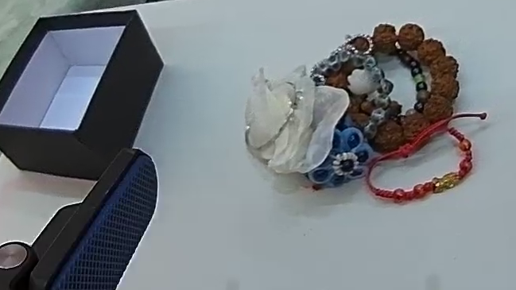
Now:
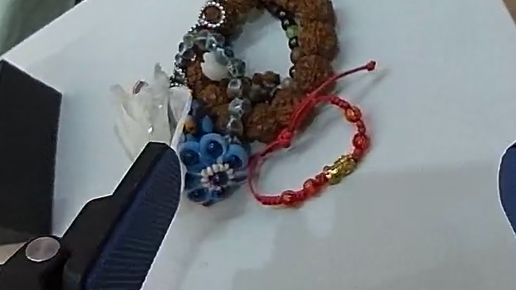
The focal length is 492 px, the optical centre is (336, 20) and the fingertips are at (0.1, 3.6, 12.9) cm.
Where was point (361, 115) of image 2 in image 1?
[471, 147]
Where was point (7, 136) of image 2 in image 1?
[117, 79]
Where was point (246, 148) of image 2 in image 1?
[372, 149]
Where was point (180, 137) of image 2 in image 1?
[329, 124]
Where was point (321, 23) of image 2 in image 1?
[453, 76]
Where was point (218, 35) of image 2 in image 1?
[362, 61]
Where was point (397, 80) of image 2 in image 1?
[498, 131]
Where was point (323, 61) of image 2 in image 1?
[448, 103]
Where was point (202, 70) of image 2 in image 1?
[347, 81]
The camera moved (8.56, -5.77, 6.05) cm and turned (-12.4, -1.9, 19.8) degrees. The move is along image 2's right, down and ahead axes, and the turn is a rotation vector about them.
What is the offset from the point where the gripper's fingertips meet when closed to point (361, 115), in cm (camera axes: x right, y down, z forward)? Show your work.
Same point in image 1: (471, 147)
Lens distortion: too large to triangulate
Estimated depth: about 21.0 cm
Right of the camera = (x - centre x) * depth / focal length = (361 - 336) * 21.0 / 492 = 1.1 cm
Down from the camera = (y - centre y) * depth / focal length = (115 - 20) * 21.0 / 492 = 4.1 cm
From the fingertips = (right, down, depth) - fingertips = (1.1, 4.1, 21.0) - (0.1, 3.6, 12.9) = (1.0, 0.5, 8.1) cm
Would closing now pinch that exact spot? no
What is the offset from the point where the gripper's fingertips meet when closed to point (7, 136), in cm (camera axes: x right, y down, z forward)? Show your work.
Same point in image 1: (117, 79)
Lens distortion: too large to triangulate
Estimated depth: about 25.8 cm
Right of the camera: about -21.2 cm
Down from the camera: about 7.5 cm
From the fingertips = (right, down, depth) - fingertips = (-21.2, 7.5, 25.8) - (0.1, 3.6, 12.9) = (-21.3, 3.9, 12.9) cm
Would closing now pinch that exact spot? no
